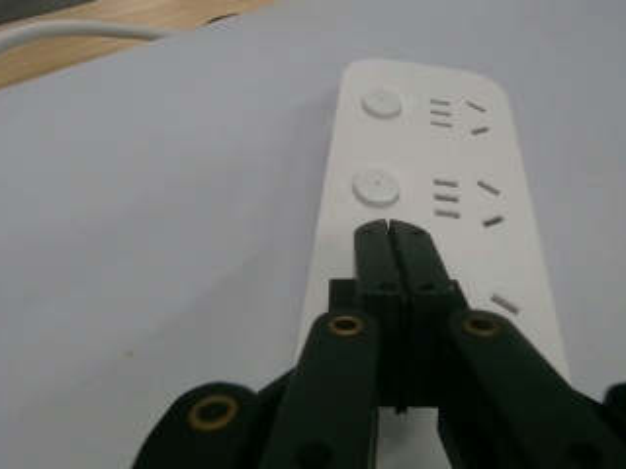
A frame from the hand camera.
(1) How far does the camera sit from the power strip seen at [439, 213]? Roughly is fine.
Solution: Around 13 cm.
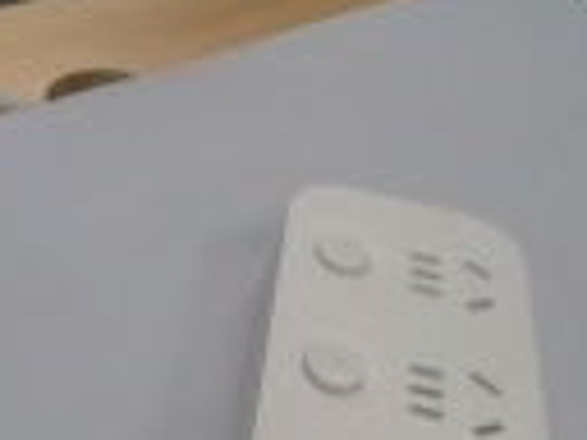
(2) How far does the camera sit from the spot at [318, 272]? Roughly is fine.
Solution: Around 26 cm.
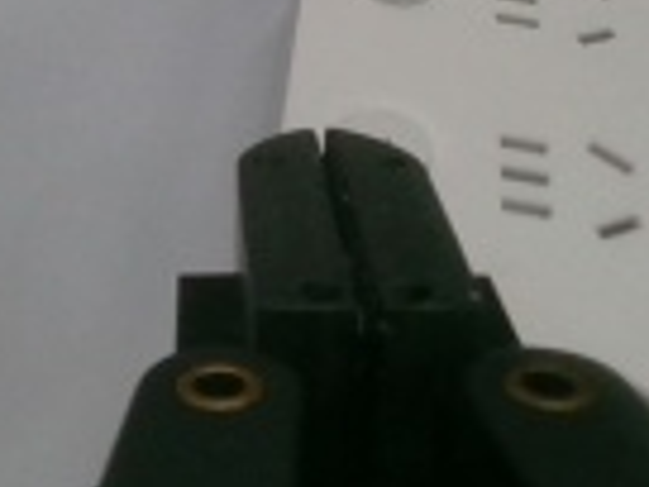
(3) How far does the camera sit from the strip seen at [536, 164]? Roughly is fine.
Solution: Around 17 cm.
